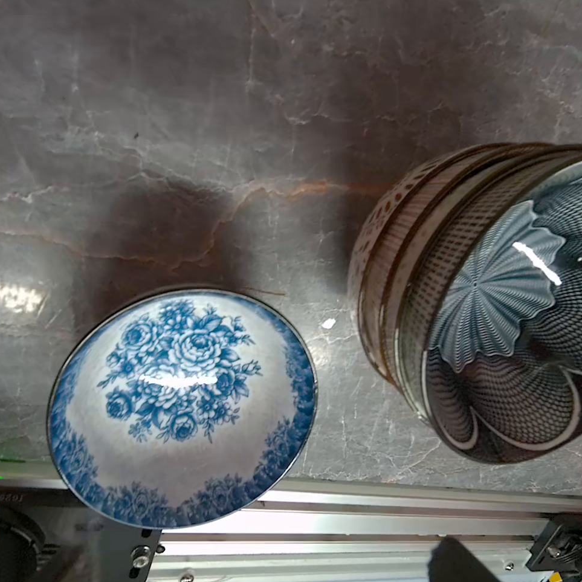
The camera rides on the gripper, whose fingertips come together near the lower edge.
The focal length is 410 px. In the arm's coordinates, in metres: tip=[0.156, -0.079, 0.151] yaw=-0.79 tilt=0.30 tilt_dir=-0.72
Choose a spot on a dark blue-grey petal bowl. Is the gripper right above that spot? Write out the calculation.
Dark blue-grey petal bowl: pixel (563, 321)
Where the gripper would land: (184, 324)
Gap right in the picture ≈ 0.165 m
Gap up in the picture ≈ 0.007 m
Picture right, in the arm's axes = (cos(yaw), sin(yaw)) = (cos(-0.79), sin(-0.79)) = (0.704, -0.710)
Picture up, in the arm's axes = (-sin(yaw), cos(yaw)) = (0.710, 0.704)
Move = gap right × picture right + gap up × picture up = 0.165 × (0.704, -0.710) + 0.007 × (0.710, 0.704) = (0.121, -0.112) m
New position = tip + move = (0.156, -0.079) + (0.121, -0.112) = (0.277, -0.191) m
Length of the move = √(0.121² + (-0.112)²) = 0.165 m
Lined up (within 0.02 m)? 0.165 ≥ 0.02, so no
